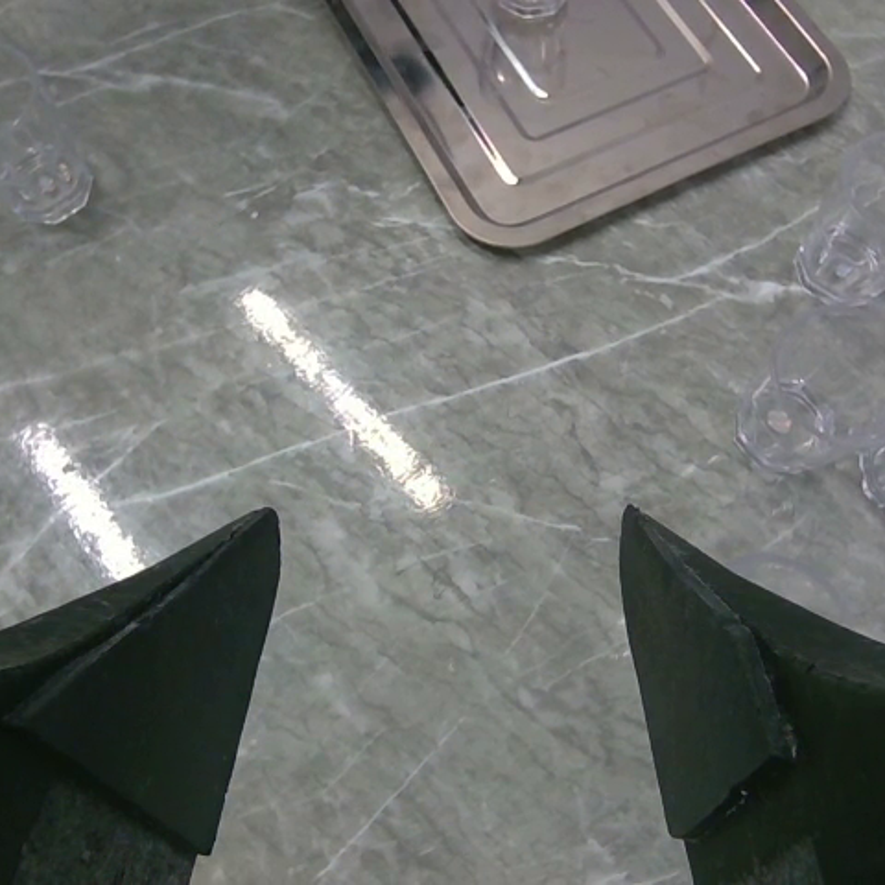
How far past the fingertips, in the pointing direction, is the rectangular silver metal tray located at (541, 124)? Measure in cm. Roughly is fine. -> 33 centimeters
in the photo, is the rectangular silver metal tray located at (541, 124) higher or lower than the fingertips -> higher
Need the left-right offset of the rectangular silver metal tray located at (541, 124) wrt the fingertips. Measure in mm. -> 43 millimeters to the right
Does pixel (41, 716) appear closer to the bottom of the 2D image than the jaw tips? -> yes
